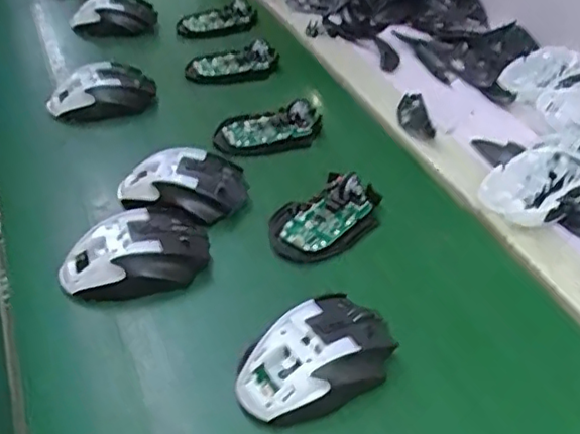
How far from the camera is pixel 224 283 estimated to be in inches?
20.32

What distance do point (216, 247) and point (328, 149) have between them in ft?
0.578

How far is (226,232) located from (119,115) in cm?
22.2

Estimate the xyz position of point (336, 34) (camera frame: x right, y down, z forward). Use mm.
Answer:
(63, -247, 867)

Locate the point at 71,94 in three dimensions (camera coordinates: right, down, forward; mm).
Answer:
(-237, -133, 692)

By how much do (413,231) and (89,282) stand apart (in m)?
0.273

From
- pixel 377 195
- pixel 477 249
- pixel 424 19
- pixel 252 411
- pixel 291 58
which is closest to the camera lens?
pixel 252 411

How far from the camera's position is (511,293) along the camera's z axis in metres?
0.500

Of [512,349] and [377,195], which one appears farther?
[377,195]

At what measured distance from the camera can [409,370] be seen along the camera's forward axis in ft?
1.447

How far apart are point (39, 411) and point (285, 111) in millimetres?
391

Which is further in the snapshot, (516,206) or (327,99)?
(327,99)

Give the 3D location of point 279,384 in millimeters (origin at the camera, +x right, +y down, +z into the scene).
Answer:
(-7, 111, 423)

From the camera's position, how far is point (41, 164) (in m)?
0.768

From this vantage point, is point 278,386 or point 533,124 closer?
point 278,386

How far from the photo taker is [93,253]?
501 millimetres

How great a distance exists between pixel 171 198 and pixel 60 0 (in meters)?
0.485

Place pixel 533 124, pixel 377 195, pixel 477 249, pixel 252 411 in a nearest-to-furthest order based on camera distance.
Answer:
pixel 252 411, pixel 477 249, pixel 377 195, pixel 533 124

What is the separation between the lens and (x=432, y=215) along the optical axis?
0.574 meters

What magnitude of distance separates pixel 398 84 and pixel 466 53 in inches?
5.48

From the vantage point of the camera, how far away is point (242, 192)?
1.952 ft

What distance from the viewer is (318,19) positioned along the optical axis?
2.950 ft

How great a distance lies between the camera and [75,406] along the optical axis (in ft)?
1.427
